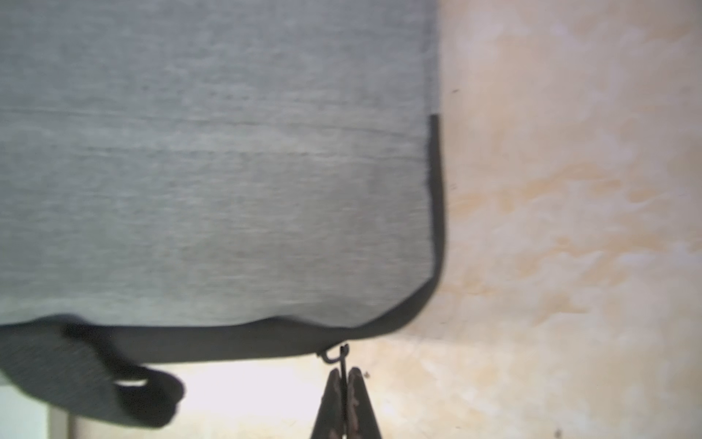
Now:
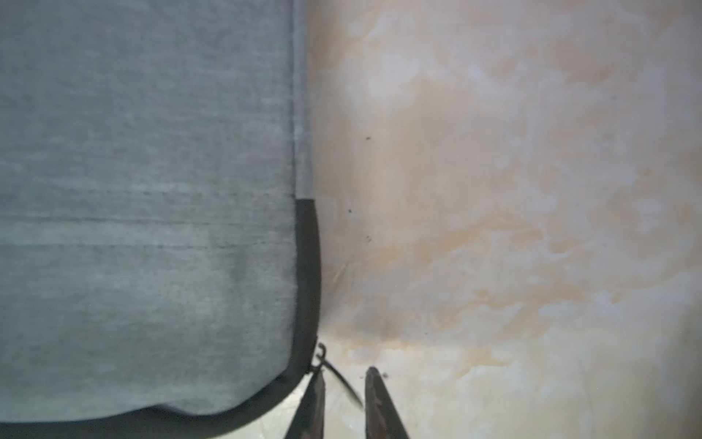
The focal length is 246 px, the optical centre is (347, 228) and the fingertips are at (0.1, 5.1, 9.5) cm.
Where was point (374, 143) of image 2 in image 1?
[461, 95]
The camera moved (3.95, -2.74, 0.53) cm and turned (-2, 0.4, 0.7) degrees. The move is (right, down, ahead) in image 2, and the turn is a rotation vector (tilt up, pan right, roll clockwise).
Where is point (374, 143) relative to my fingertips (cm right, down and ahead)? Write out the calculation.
Same point in image 1: (461, 95)
Lens distortion: small
Corrected for the turn = (461, 95) rotated by (2, -0.4, -0.7) degrees = (459, 83)
Disparity in x = 459 - 374 = 85 px
Pixels from centre = 459 - 347 = 112 px
Depth = (focal length * move right - pixels from centre * move ahead) / disparity = (246 * 3.95 - 112 * 0.53) / 85 = (971.7 - 59.36) / 85 = 912.34 / 85 = 10.7 cm
Right of the camera ≈ 1.2 cm
Down from the camera ≈ -3.4 cm
From the fingertips = (right, down, depth) - fingertips = (1.2, -3.4, 10.7) - (0.1, 5.1, 9.5) = (1.1, -8.5, 1.2) cm
Would closing now pinch that exact spot? no
